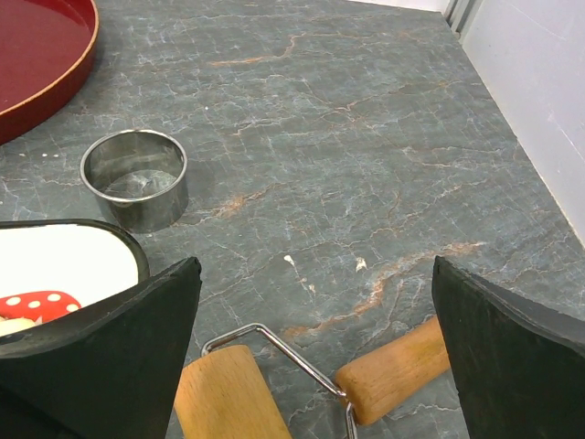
As seen in the photo, which lies farther from the camera: the spot at column 281, row 178 or the spot at column 453, row 316? Reply in plain English. Ranking the spot at column 281, row 178 and the spot at column 453, row 316 by depth, the farther comes out as the spot at column 281, row 178.
At what distance from the camera does the spot at column 225, row 25 appear? Reply in plain English. From where the picture was taken, the spot at column 225, row 25 is about 16.3 in away.
Is it the case that the spot at column 74, row 318 lies farther from the camera than the spot at column 368, row 393? no
Find the distance between the spot at column 81, row 323 and the spot at column 409, row 357. Reply in plain English. The straight-line distance between the spot at column 81, row 323 and the spot at column 409, row 357 is 6.6 in.
Need depth of the spot at column 409, row 357 from the camera. Reply in plain English. From the look of it, the spot at column 409, row 357 is 8.1 in from the camera.
Checking: how far is the spot at column 81, row 323 from my camera right now? Reply in plain English. The depth at the spot at column 81, row 323 is 3.5 in.
How far off is the spot at column 453, row 316 from the spot at column 74, row 318? Reply in plain English. The spot at column 74, row 318 and the spot at column 453, row 316 are 4.2 in apart.
